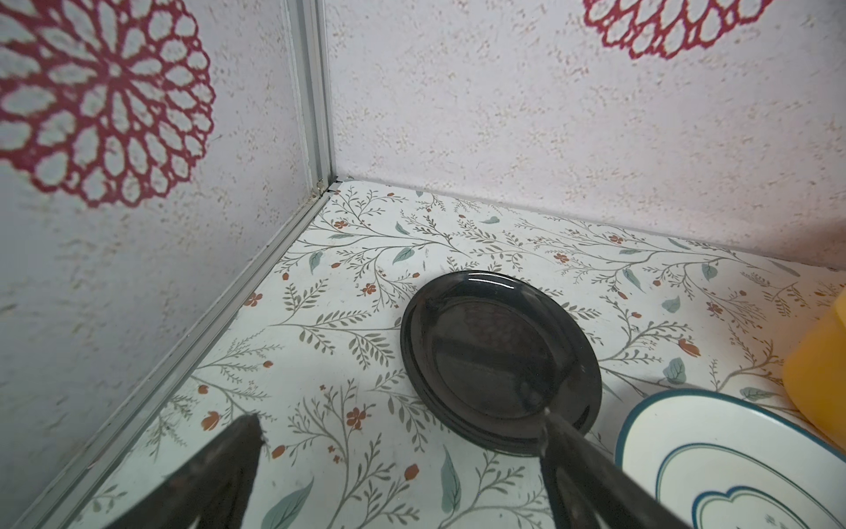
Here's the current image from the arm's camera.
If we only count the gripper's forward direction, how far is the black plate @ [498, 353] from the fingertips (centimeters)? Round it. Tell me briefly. 12 centimeters along the approach axis.
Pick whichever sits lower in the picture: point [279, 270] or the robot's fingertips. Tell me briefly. The robot's fingertips are lower in the picture.
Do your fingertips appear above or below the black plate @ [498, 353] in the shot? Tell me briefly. In the shot, the fingertips are below the black plate @ [498, 353].
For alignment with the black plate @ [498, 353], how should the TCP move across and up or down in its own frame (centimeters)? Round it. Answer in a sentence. You'd move 8 centimeters right and 8 centimeters down.
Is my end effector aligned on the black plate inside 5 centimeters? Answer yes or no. No.
